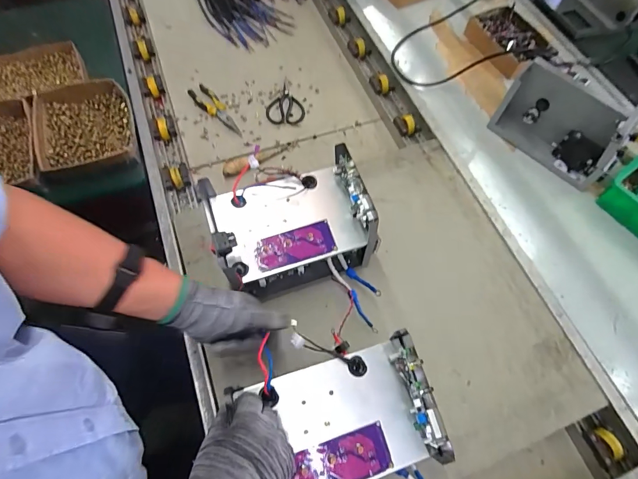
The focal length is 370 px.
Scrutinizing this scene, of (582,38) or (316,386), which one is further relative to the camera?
(582,38)

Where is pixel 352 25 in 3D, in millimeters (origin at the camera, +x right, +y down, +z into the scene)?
(98, -610, 1053)

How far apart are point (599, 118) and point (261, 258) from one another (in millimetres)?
730

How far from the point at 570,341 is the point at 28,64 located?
1239mm

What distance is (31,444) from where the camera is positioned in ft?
0.841

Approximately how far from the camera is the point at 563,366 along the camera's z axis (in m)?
0.622

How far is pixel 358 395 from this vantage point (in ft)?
1.577

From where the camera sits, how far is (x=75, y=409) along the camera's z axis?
0.314m

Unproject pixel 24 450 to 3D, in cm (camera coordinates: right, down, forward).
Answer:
(-19.2, 13.9, 24.9)

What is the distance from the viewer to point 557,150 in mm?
788

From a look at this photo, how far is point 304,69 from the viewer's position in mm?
1029

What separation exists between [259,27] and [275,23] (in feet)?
0.162

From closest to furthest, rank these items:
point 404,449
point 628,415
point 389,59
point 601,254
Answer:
point 404,449 < point 628,415 < point 601,254 < point 389,59

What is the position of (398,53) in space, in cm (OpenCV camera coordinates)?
(20.6, -47.7, 94.5)

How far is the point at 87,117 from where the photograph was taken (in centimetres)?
80.8

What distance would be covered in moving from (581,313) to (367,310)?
0.398m

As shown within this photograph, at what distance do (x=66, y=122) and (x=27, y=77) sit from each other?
0.524 ft

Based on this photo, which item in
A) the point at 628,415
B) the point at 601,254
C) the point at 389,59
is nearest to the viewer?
the point at 628,415

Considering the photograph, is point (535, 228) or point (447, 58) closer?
point (535, 228)

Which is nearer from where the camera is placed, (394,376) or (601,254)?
(394,376)

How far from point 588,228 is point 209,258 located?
0.750 m

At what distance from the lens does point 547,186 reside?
2.561ft

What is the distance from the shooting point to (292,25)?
3.569 feet
